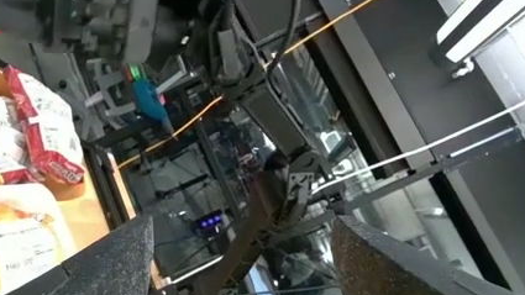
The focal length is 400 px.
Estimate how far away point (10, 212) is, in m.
0.318
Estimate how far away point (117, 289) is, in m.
0.077
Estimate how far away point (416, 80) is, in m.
3.002
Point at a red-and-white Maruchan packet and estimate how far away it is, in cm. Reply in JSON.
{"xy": [42, 108], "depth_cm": 43.2}
